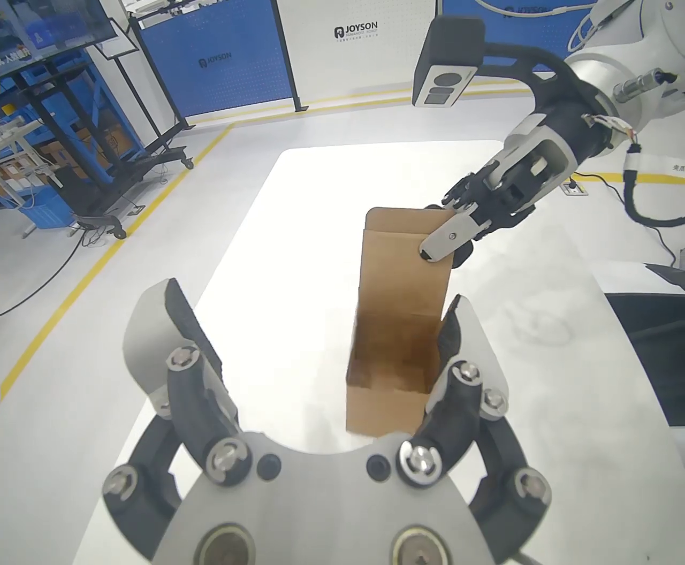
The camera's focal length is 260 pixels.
Find which of the spot at (119, 200) and the spot at (96, 376) lies farther from the camera. the spot at (119, 200)
hey which is further back, the spot at (554, 62) or the spot at (387, 53) the spot at (387, 53)
What's the distance to the spot at (241, 346) from the camera position in cm? approx. 35.2 cm
Determine the distance from the spot at (361, 15) to the spot at (335, 181). (Unit: cm) approx. 277.4 cm
The spot at (335, 181) or the spot at (361, 15), which one's closer? the spot at (335, 181)
